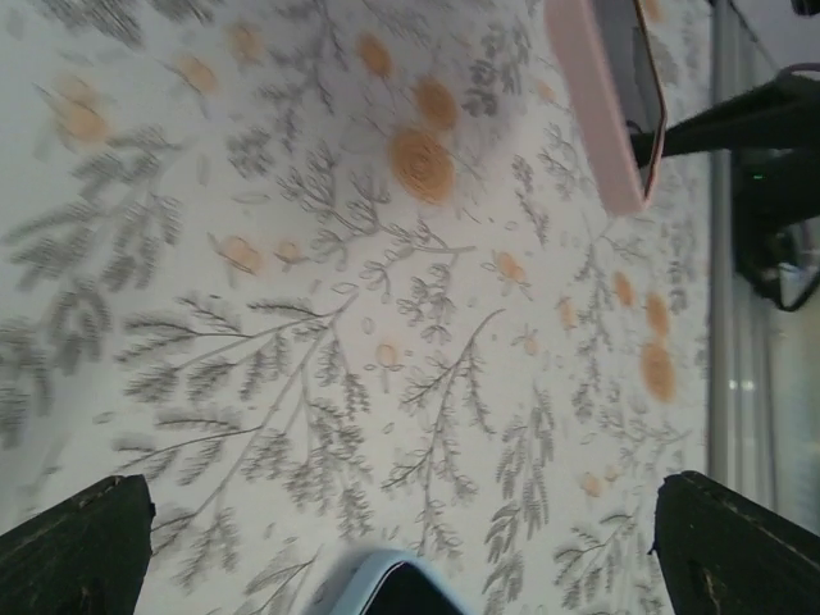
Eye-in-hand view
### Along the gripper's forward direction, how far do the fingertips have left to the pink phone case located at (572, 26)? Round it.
Approx. 10 cm.

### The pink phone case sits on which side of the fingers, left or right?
Going by the photo, right.

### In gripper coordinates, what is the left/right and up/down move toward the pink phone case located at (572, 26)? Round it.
You'd move 5 cm to the right and 8 cm up.

